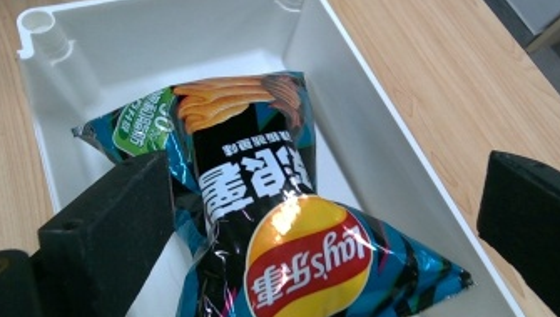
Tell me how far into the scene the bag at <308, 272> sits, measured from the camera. approx. 5.9 inches
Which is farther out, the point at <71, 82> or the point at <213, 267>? the point at <71, 82>
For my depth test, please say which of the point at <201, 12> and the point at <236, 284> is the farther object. the point at <201, 12>
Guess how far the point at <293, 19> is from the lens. approx. 11.3 inches
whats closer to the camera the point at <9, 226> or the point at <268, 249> the point at <268, 249>
